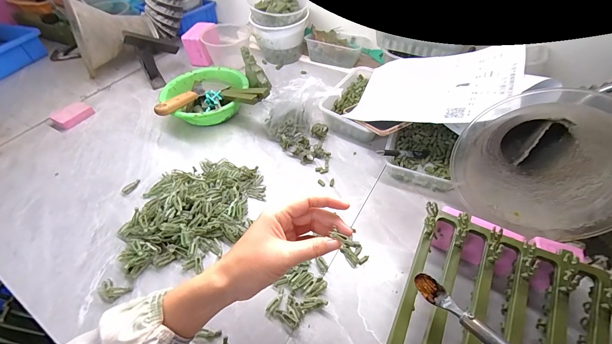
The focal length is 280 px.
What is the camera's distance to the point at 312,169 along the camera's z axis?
563 mm

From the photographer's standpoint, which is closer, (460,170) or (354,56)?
(460,170)

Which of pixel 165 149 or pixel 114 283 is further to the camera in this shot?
pixel 165 149

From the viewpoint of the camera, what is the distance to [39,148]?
654 millimetres

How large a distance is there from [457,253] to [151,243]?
1.473 feet

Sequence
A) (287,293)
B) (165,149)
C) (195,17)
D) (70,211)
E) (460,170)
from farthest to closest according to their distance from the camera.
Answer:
1. (195,17)
2. (165,149)
3. (70,211)
4. (460,170)
5. (287,293)

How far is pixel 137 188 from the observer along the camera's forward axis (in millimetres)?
553

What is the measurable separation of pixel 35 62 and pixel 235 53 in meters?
0.66

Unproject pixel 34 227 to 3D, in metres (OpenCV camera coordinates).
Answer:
(-0.496, 0.101, 0.510)

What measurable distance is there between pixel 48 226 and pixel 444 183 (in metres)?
0.72

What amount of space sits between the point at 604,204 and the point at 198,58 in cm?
93.7

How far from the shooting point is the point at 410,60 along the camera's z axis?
646mm

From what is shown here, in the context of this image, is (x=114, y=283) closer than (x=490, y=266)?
No

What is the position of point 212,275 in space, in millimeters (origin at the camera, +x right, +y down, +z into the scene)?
(-91, 101, 272)

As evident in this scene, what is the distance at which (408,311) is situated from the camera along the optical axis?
32.5 cm

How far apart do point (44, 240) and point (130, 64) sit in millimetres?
586

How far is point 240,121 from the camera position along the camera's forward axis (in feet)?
2.26

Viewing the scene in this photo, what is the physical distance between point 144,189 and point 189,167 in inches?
3.68

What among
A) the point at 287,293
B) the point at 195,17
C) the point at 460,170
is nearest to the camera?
the point at 287,293

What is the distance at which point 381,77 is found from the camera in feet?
2.15

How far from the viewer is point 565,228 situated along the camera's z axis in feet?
1.33

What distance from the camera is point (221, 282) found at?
0.878 feet

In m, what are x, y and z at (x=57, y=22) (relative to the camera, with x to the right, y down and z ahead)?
(-0.839, -0.506, 0.946)
